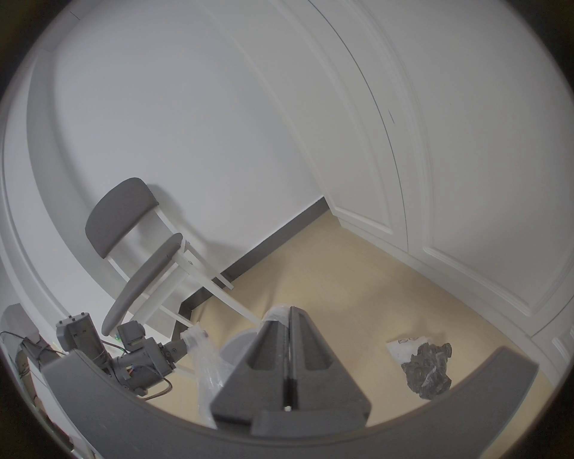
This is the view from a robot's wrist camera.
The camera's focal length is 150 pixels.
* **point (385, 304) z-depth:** 37.3 cm
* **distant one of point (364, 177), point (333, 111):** point (364, 177)
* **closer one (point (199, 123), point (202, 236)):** point (199, 123)
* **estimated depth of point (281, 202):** 83.8 cm
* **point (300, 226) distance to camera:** 92.6 cm
